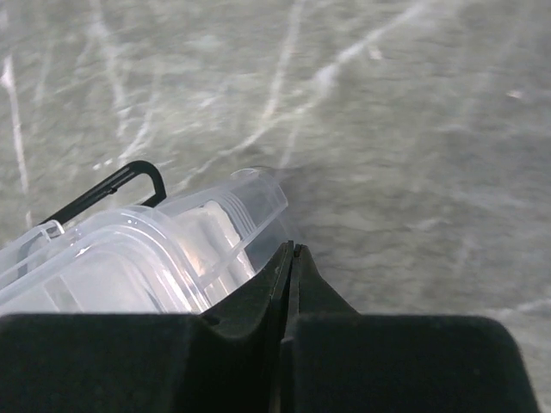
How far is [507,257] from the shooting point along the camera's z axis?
0.676ft

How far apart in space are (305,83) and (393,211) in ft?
0.30

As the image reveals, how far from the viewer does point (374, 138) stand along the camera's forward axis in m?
0.21

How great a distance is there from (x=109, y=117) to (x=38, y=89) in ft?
0.20

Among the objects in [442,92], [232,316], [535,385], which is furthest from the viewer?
[535,385]

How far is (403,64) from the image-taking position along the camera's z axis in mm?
199

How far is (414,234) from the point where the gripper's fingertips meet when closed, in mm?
105

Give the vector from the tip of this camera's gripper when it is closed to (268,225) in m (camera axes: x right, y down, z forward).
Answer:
(-0.012, -0.006, 0.090)

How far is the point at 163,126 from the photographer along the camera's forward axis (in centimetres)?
25.6

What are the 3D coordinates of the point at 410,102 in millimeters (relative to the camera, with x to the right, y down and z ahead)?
(76, -58, 203)

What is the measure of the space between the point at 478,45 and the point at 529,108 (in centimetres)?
4.3

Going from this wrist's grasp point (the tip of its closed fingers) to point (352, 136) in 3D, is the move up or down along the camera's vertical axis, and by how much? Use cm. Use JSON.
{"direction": "up", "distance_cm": 5.9}

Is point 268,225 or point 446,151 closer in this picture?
point 446,151

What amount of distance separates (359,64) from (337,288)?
0.459ft

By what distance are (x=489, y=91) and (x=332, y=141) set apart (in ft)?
0.29

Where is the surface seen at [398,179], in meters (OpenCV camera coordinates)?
(0.073, -0.016, 0.215)

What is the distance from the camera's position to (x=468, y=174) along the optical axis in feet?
0.66

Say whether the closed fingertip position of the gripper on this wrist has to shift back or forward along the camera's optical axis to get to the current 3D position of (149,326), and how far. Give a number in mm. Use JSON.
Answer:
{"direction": "back", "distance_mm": 115}

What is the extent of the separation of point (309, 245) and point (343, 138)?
73 mm

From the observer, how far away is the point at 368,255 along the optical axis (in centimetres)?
23.3

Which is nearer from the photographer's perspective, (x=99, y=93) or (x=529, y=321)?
(x=529, y=321)

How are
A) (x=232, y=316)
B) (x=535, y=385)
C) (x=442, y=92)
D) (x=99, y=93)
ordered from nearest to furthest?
(x=232, y=316)
(x=442, y=92)
(x=535, y=385)
(x=99, y=93)

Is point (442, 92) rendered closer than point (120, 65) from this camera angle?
Yes

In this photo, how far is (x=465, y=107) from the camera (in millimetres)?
194

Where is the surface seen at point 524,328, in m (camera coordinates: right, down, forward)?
(0.151, 0.074, 0.213)

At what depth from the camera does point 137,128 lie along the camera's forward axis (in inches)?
10.32

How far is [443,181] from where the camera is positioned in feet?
0.68
